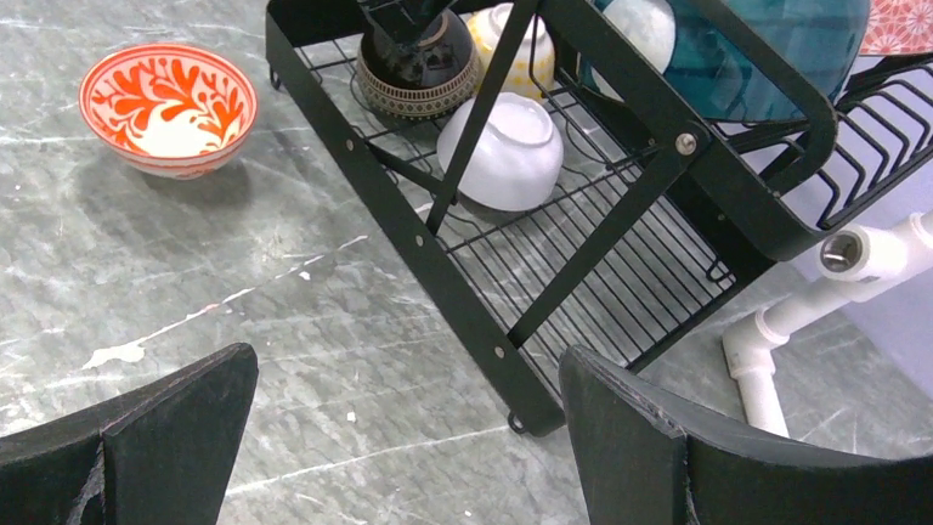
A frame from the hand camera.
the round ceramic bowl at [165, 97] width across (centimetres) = 11.6
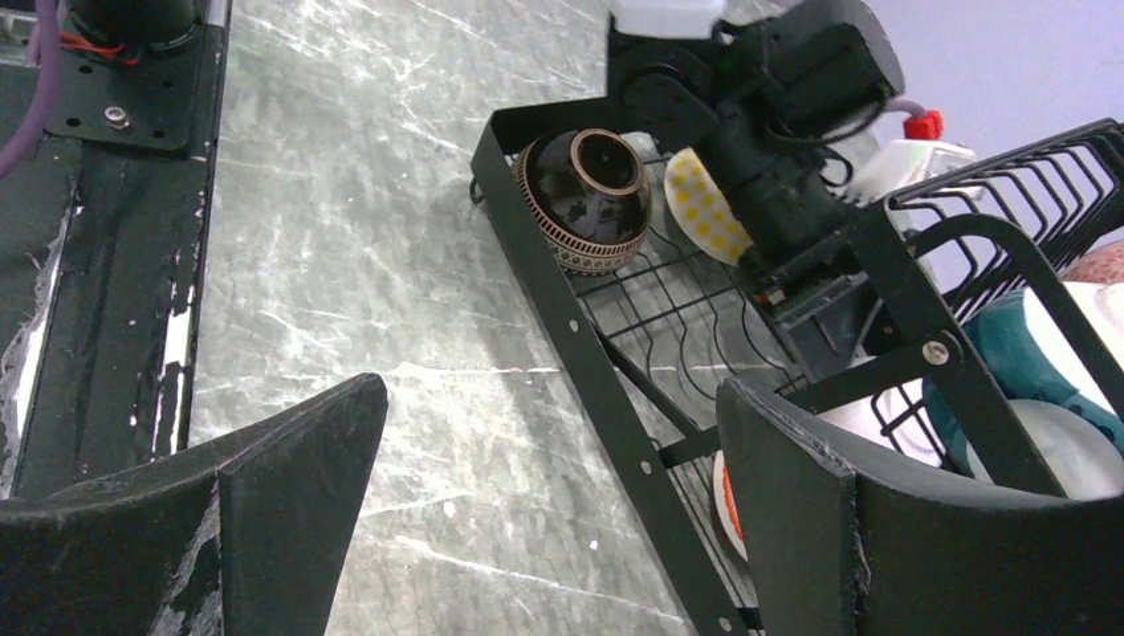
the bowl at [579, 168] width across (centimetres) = 8.0
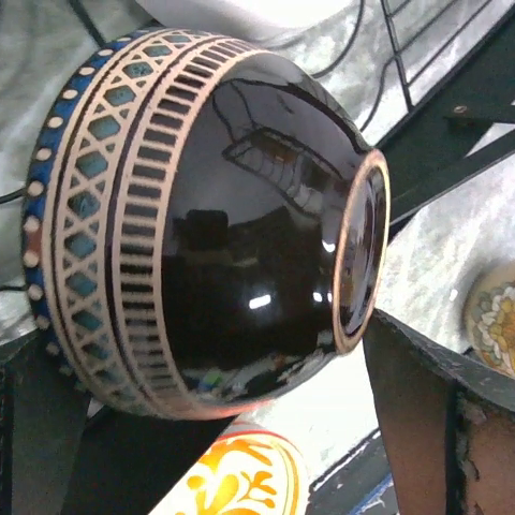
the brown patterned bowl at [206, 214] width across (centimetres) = 8.4
